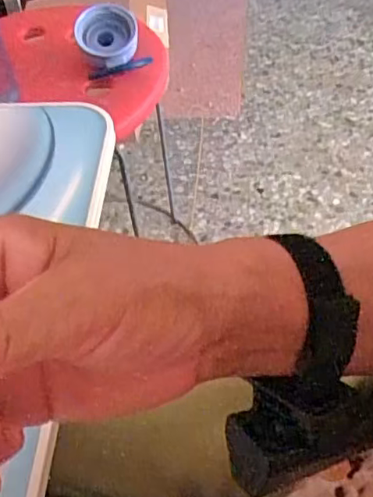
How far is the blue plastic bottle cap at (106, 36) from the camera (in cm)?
65.0
